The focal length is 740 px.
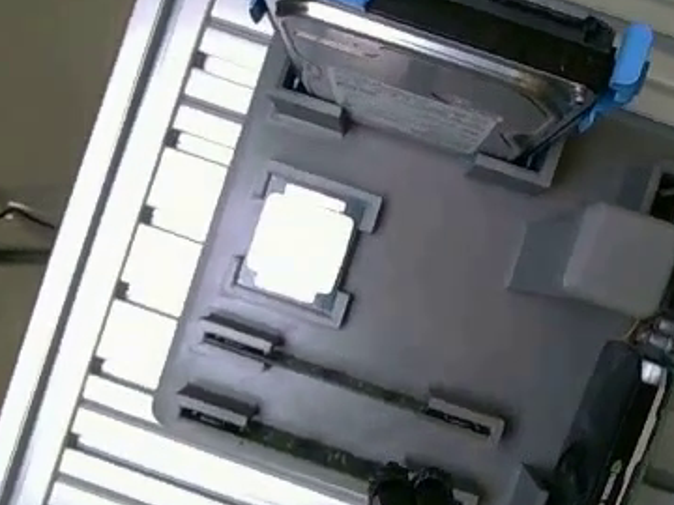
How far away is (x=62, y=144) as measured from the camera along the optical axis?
1.24 metres

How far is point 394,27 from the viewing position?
0.669 feet

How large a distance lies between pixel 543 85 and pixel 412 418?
0.19 metres

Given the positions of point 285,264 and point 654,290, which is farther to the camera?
point 285,264

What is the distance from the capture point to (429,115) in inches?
10.89

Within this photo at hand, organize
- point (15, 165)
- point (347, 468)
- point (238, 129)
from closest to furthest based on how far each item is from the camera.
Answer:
1. point (347, 468)
2. point (238, 129)
3. point (15, 165)

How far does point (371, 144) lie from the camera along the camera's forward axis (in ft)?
1.15

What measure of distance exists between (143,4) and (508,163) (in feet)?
0.64

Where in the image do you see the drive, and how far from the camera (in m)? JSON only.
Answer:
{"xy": [429, 70], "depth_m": 0.218}

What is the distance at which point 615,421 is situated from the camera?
274 mm

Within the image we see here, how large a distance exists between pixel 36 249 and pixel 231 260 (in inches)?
17.91

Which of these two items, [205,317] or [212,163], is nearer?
[205,317]

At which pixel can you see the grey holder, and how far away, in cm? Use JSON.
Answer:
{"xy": [467, 288], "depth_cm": 34.4}

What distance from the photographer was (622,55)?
18.9 cm

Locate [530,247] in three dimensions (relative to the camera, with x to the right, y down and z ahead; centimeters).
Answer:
(8.3, -0.2, 31.4)

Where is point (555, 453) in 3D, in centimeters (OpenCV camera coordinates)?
(10.2, 9.4, 33.7)

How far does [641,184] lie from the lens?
320mm

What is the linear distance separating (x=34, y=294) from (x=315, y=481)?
1.03 meters

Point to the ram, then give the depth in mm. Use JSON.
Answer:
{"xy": [300, 440], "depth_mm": 342}

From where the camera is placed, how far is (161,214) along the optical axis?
0.37 meters
